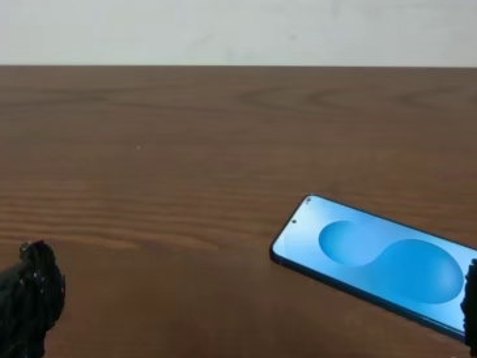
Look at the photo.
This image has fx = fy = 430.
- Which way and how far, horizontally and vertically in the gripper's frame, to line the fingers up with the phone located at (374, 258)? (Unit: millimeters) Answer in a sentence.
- The alignment correction needed for the phone located at (374, 258) in the gripper's own frame is 80 millimetres right and 141 millimetres down.
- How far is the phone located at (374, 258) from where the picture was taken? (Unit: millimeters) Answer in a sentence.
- From the lens, the phone located at (374, 258) is about 304 millimetres away.
